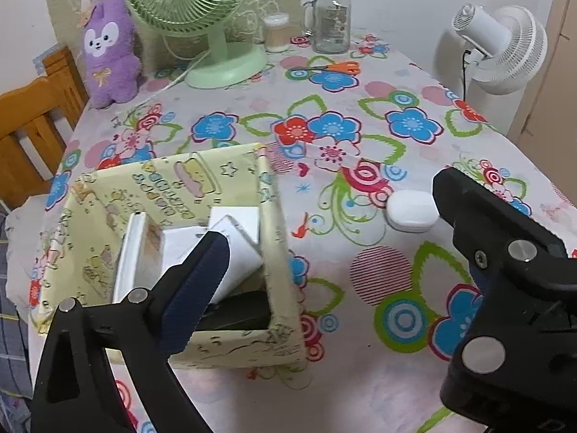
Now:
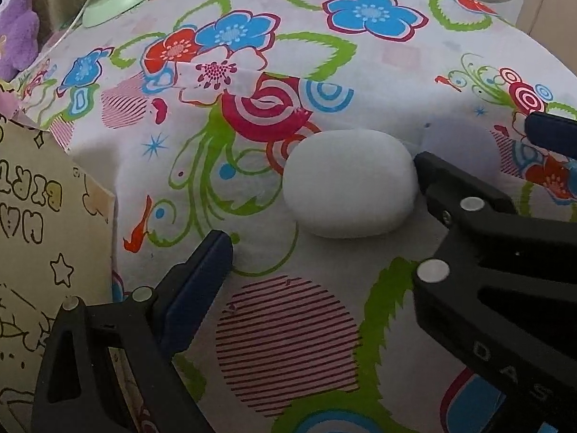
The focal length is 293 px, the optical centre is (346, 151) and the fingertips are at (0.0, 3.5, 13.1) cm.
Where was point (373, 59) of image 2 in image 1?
[415, 154]
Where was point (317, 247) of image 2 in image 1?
[395, 235]
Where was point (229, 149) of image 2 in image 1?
[349, 194]
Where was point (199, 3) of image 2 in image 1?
[300, 98]
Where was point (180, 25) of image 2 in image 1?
[291, 113]
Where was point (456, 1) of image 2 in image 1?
[462, 114]
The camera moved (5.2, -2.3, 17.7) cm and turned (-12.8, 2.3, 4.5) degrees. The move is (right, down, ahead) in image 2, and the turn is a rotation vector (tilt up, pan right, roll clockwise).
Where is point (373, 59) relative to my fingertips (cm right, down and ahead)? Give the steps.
In image 1: (415, 154)
Lens distortion: small
With the camera's turn undone = (415, 154) rotated by (12.8, -2.3, -4.5) degrees = (402, 83)
Disparity in x = 402 - 373 = 29 px
Pixels from centre = 402 - 346 = 56 px
Depth = (focal length * move right - pixels from centre * move ahead) / disparity = (293 * 5.2 - 56 * 17.7) / 29 = (1523.6 - 991.2) / 29 = 532.4 / 29 = 18.4 cm
Right of the camera ~ 1.7 cm
Down from the camera ~ -6.0 cm
Offset = (right, down, depth) - fingertips = (1.7, -6.0, 18.4) - (0.0, 3.5, 13.1) = (1.7, -9.5, 5.3) cm
Is that point where the fingertips would close? no
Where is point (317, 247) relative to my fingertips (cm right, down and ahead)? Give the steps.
In image 1: (395, 235)
Lens distortion: small
With the camera's turn undone = (395, 235) rotated by (12.8, -2.3, -4.5) degrees = (385, 164)
Disparity in y = 164 - 247 = -83 px
Pixels from centre = 164 - 151 = 13 px
Depth = (focal length * move down - pixels from centre * move ahead) / disparity = (293 * (-2.3) - 13 * 17.7) / (-83) = (-673.9 - 230.1) / (-83) = -904 / (-83) = 10.9 cm
Right of the camera ~ -1.1 cm
Down from the camera ~ 3.8 cm
Offset = (right, down, depth) - fingertips = (-1.1, 3.8, 10.9) - (0.0, 3.5, 13.1) = (-1.1, 0.3, -2.2) cm
Is that point where the fingertips would close? yes
